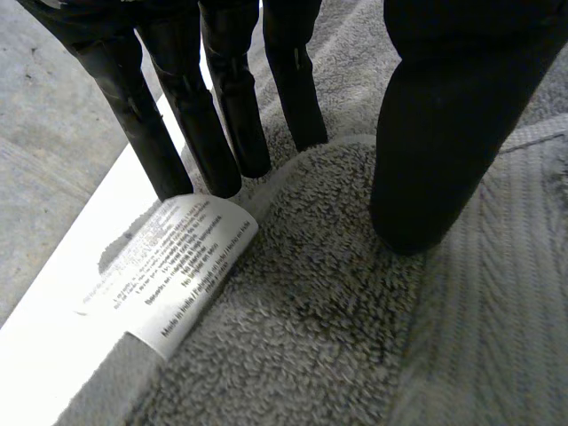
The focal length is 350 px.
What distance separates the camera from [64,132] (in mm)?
508

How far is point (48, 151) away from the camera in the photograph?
49.3 centimetres

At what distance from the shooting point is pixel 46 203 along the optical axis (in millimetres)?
490

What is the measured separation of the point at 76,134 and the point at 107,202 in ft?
0.49

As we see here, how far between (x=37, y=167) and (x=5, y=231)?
9.5 cm

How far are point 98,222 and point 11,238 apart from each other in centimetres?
13.9

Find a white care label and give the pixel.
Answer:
(177, 257)

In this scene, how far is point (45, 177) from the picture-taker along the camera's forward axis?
1.606 feet

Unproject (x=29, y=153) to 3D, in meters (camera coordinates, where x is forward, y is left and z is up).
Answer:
(0.477, 0.353, 0.087)

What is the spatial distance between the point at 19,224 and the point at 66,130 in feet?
0.49

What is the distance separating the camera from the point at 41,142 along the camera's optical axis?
1.598 ft

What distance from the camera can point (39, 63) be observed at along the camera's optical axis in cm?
48.8

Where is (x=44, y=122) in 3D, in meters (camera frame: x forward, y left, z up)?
(0.490, 0.341, 0.132)

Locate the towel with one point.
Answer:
(319, 311)

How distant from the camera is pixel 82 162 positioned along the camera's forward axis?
524 millimetres

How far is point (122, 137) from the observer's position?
0.57m
